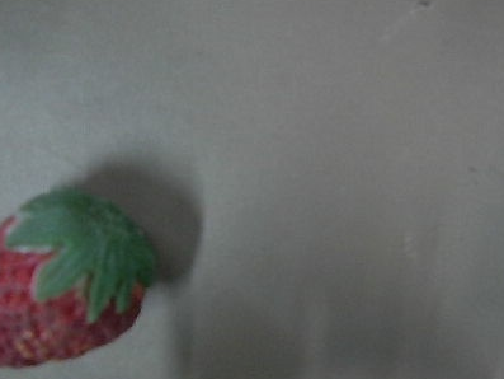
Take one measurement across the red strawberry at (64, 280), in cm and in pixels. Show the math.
Physical size ≈ 3.2 cm
Edges: (54, 193), (73, 356)
Size in pixels = √((73 - 54)² + (356 - 193)²) = 164 px
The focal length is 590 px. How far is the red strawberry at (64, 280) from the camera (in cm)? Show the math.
Depth = focal length · physical size / size in pixels = 590 · 3.2 / 164 = 11.5 cm
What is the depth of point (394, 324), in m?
0.143
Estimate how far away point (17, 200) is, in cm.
12.9
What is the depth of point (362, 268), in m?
0.138
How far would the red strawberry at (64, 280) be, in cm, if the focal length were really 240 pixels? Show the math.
Depth = focal length · physical size / size in pixels = 240 · 3.2 / 164 = 4.7 cm
